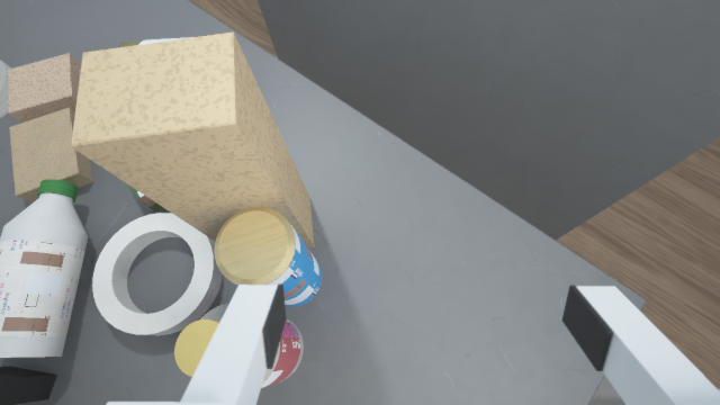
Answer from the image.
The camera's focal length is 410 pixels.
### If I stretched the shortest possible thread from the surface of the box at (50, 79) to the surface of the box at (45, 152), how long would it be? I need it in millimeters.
7

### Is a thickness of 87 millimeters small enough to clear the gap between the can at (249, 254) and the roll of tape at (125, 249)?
No.

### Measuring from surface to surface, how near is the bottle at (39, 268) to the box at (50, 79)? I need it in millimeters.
99

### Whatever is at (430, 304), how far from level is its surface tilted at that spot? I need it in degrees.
0

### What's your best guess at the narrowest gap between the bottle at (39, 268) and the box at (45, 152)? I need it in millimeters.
8

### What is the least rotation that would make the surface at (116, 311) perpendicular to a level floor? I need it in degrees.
89

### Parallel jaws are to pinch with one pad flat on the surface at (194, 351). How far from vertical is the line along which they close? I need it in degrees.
0

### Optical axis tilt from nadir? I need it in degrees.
20

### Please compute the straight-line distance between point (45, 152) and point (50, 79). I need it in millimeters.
85

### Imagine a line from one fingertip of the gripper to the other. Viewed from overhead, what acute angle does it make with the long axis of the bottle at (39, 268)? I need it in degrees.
89

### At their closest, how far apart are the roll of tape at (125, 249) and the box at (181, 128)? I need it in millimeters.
16

